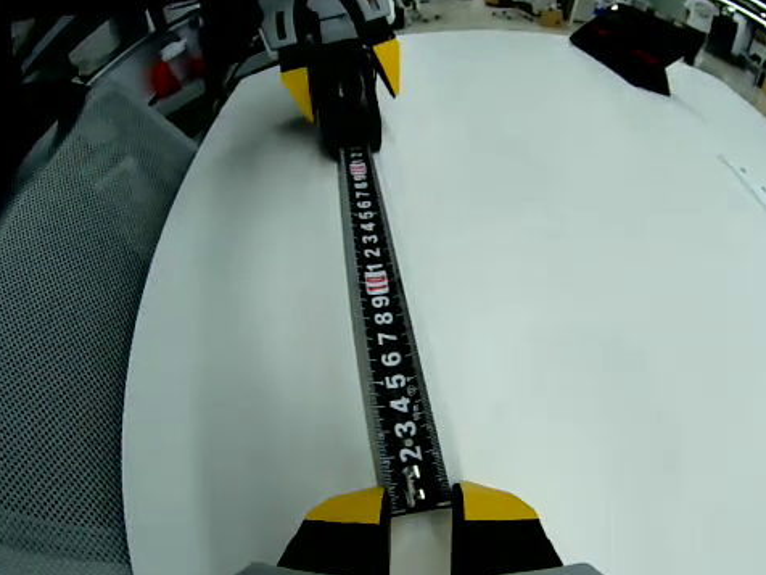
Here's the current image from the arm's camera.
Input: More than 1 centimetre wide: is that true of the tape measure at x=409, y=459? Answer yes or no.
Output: Yes.
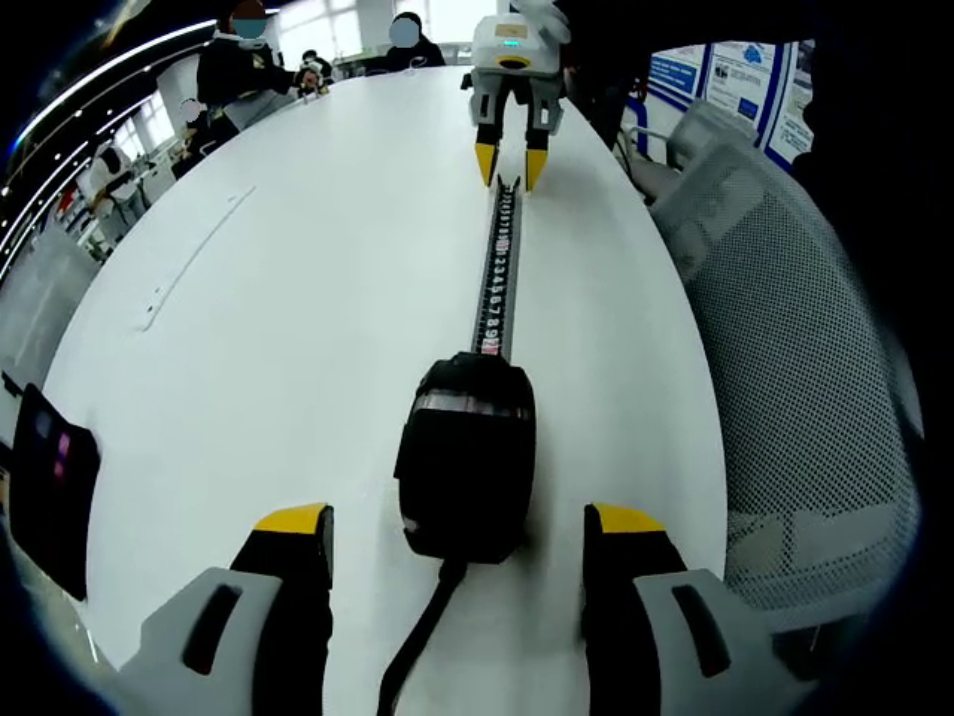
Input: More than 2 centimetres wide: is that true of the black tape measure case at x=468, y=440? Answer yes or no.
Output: Yes.
